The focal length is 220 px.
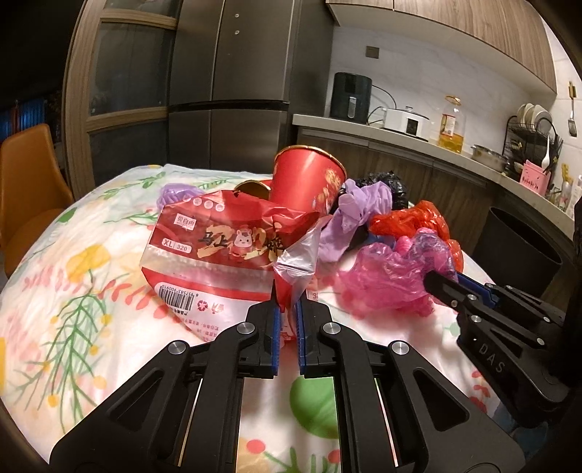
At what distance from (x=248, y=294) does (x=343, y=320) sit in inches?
3.40

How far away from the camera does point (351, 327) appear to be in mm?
164

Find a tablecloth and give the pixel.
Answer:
[73,291]

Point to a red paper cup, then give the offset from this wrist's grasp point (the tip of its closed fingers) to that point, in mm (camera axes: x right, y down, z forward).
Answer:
(306,182), offset (16, -80, 67)

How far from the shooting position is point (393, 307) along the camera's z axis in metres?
0.179

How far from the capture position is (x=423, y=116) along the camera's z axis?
34.43 inches

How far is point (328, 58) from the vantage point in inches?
41.81

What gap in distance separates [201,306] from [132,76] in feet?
4.241

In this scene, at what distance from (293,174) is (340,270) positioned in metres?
0.105

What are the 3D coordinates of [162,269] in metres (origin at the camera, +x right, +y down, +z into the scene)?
(-0.090, 0.027, 0.139)

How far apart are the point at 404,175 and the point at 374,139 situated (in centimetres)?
19.9

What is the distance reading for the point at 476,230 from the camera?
2.493 feet

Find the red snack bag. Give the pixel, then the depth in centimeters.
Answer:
(218,251), 15.0 centimeters

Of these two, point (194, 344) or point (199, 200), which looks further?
point (199, 200)

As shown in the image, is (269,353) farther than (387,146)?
No

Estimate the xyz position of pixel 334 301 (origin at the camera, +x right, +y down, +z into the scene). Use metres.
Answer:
(0.040, 0.061, 0.186)

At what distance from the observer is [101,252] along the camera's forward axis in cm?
17.6

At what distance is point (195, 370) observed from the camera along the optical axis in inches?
2.39

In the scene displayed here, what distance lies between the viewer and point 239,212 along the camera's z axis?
0.536 feet

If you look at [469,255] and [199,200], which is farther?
[469,255]
